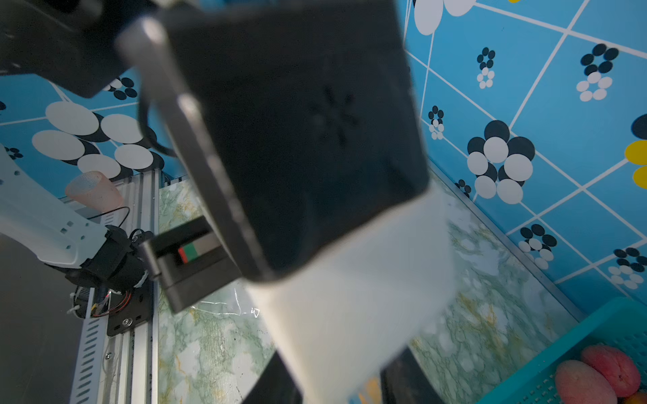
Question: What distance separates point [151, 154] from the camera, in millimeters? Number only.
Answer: 623

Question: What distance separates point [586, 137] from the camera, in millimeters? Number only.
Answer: 332

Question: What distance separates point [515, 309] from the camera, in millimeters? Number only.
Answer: 436

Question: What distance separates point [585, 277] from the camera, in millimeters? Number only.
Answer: 397

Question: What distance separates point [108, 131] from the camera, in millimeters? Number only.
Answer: 545

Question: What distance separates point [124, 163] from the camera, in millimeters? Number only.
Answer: 610

